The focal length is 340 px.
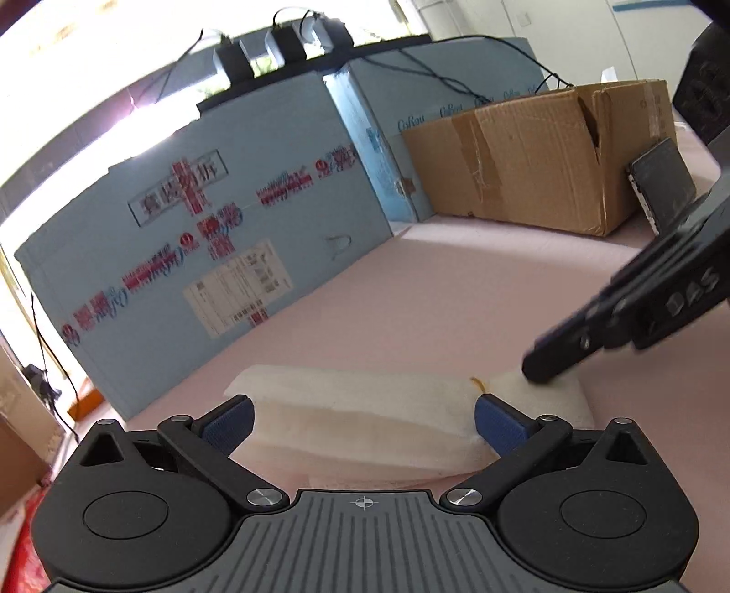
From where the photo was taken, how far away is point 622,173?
0.221 meters

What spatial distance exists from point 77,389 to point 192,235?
1.823 ft

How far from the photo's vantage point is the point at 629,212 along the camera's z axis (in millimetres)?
250

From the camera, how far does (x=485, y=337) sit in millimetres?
236

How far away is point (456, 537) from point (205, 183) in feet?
1.398

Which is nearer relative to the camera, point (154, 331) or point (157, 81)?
point (154, 331)

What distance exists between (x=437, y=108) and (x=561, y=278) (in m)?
0.383

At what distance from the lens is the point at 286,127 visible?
388 mm

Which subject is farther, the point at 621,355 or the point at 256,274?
the point at 256,274

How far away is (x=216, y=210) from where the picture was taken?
375mm

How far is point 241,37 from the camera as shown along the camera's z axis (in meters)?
2.507

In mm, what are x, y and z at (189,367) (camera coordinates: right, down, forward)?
(-229, 68, 396)

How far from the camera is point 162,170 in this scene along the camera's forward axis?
0.330 metres

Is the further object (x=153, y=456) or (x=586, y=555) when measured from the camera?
(x=153, y=456)

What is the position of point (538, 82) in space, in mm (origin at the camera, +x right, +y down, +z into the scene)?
(371, -500, 535)

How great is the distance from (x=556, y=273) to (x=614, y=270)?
0.174 feet

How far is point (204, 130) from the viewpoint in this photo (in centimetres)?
34.1
